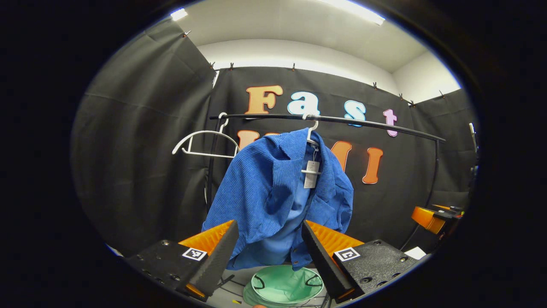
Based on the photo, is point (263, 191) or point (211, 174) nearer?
point (263, 191)

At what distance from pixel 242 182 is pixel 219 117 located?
32.3 centimetres

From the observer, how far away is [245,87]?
0.90 meters

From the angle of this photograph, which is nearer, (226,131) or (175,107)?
(175,107)

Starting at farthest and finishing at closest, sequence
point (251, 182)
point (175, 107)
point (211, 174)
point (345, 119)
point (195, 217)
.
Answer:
point (195, 217), point (175, 107), point (211, 174), point (345, 119), point (251, 182)

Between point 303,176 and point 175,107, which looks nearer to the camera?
point 303,176

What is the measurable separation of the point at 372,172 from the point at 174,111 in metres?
1.39

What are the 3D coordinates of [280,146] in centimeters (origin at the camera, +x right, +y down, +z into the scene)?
(1.8, -2.2, 30.0)

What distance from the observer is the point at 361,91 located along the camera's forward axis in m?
0.83

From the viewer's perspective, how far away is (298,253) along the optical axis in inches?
15.22

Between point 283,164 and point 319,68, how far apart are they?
3.701 ft

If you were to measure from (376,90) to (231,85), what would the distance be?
1.25m

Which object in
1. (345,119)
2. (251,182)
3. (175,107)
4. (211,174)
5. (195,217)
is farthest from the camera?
(195,217)

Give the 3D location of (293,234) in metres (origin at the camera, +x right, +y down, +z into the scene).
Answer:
(0.072, 0.307, 0.394)

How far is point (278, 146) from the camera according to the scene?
0.991 ft

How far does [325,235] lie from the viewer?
0.10 metres

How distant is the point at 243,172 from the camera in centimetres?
27.6

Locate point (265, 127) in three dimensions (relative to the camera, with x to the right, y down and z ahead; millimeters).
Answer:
(-47, -208, 869)

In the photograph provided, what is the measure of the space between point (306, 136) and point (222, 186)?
0.24 metres

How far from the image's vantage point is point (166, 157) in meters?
0.59

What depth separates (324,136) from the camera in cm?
83.4

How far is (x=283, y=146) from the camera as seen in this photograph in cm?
30.1

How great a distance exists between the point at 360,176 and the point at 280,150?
0.82m
